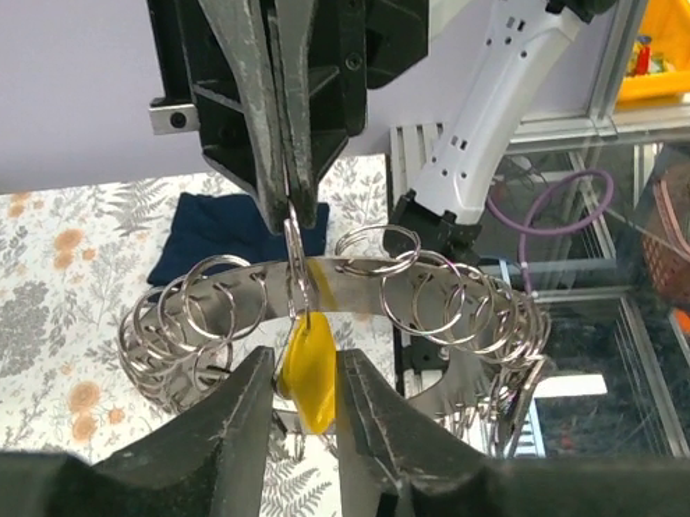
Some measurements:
Okay, pixel (x=679, y=410) versus pixel (x=253, y=439): which one's closer to the camera? -> pixel (x=253, y=439)
what depth is pixel (x=654, y=127) at
Measure in cm. Digits only. -> 78.0
how far away is pixel (x=250, y=364) from pixel (x=654, y=127)
Measure in cm. Digits only. -> 82.1
